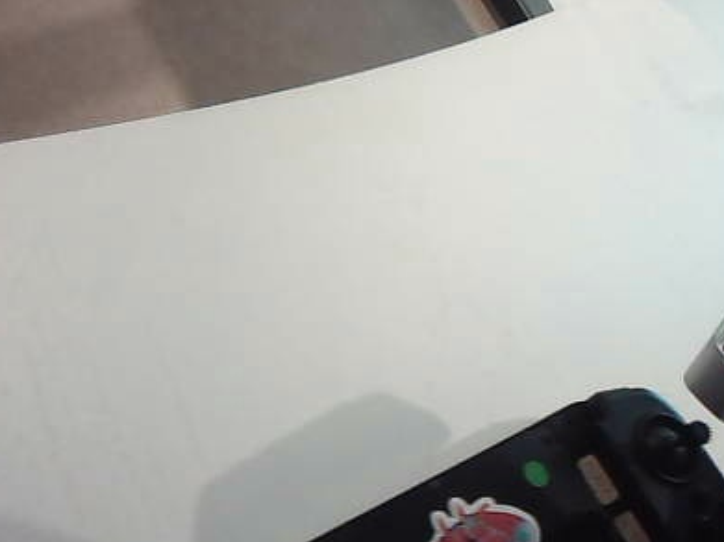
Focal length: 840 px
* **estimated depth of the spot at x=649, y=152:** 49 centimeters
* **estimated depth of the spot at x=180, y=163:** 37 centimeters
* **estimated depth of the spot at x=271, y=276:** 36 centimeters
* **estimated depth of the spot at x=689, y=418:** 40 centimeters
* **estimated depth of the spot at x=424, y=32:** 168 centimeters
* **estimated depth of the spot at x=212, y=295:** 34 centimeters
